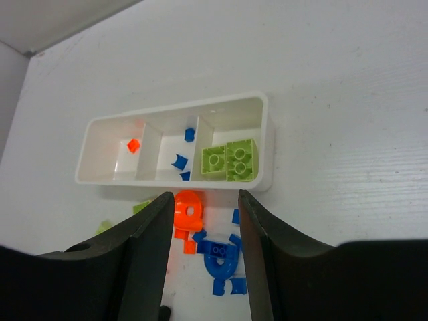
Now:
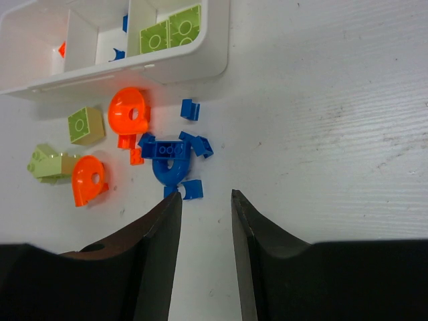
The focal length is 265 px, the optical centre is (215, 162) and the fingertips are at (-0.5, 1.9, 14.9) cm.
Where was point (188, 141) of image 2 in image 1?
[238, 245]
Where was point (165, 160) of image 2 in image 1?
[217, 258]
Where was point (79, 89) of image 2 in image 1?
[147, 187]
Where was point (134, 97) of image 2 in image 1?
[192, 198]
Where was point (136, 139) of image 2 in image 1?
[189, 232]
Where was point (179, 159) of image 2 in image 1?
[230, 259]
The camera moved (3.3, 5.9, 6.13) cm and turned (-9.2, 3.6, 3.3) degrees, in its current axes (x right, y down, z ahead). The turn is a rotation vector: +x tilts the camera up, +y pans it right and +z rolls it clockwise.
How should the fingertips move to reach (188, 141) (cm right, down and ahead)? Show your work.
Same point in image 1: (238, 245)
Lens distortion: small
With the camera's turn undone = (238, 245) rotated by (9.2, -3.6, -3.3) degrees = (224, 199)
Shift in y = 199 − 141 = 58 px
Pixels from centre = 199 − 162 = 37 px
Depth = (focal length × move down − pixels from centre × move ahead) / shift = (265 × 5.9 − 37 × 6.13) / 58 = (1563.5 − 226.81) / 58 = 1336.69 / 58 = 23.0 cm
Right of the camera = (x − centre x) × depth / focal length = (188 − 215) × 23.0 / 265 = -2.3 cm
Down from the camera = (y − centre y) × depth / focal length = (141 − 162) × 23.0 / 265 = -1.8 cm
From the fingertips = (right, down, depth) − fingertips = (-2.3, -1.8, 23.0) − (-0.5, 1.9, 14.9) = (-1.8, -3.7, 8.1) cm
If I closed now, would that point be between the fingertips? no
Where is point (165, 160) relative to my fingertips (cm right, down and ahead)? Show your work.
Same point in image 1: (217, 258)
Lens distortion: small
With the camera's turn undone = (217, 258) rotated by (9.2, -3.6, -3.3) degrees = (205, 212)
Shift in y = 212 − 160 = 52 px
Pixels from centre = 212 − 162 = 50 px
Depth = (focal length × move down − pixels from centre × move ahead) / shift = (265 × 5.9 − 50 × 6.13) / 52 = (1563.5 − 306.5) / 52 = 1257 / 52 = 24.2 cm
Right of the camera = (x − centre x) × depth / focal length = (165 − 215) × 24.2 / 265 = -4.6 cm
Down from the camera = (y − centre y) × depth / focal length = (160 − 162) × 24.2 / 265 = -0.2 cm
From the fingertips = (right, down, depth) − fingertips = (-4.6, -0.2, 24.2) − (-0.5, 1.9, 14.9) = (-4.1, -2.1, 9.3) cm
If I closed now, would that point be between the fingertips? no
